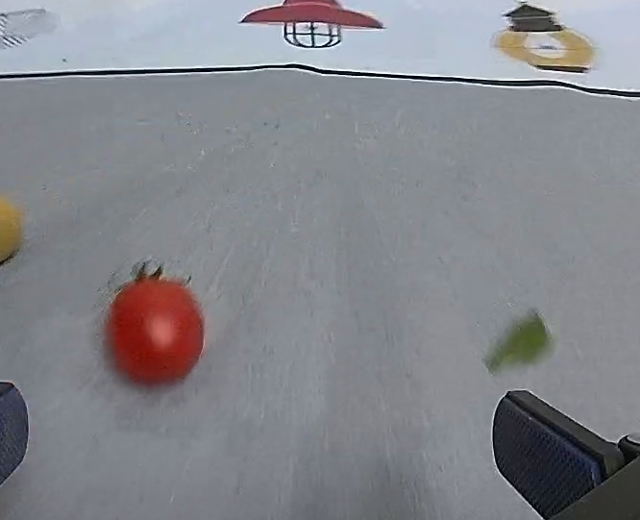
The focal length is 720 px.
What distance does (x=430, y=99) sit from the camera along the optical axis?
0.349 meters

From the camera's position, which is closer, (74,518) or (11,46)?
(74,518)

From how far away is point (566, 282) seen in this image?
0.859 feet

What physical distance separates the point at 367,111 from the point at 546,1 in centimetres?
18.4

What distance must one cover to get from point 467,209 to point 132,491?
17.4 cm

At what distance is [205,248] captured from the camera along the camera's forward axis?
10.42 inches

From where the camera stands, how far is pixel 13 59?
0.361 m

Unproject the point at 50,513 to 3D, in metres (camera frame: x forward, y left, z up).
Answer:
(0.179, 0.072, -0.070)

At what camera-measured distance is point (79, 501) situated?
183 mm

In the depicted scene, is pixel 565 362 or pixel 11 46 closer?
pixel 565 362

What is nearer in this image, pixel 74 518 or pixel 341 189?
pixel 74 518

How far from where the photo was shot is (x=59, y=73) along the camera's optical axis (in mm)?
352

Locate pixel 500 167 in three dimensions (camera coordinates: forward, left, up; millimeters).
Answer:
(312, -80, 40)

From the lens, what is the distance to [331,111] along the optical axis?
1.099 ft

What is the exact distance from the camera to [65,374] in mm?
217

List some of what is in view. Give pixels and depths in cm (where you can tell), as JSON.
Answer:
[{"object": "green stem", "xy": [148, 274]}, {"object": "small green leaf scrap", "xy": [519, 342], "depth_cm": 24.0}]

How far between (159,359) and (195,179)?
0.104 m

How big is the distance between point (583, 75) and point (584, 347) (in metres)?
0.197
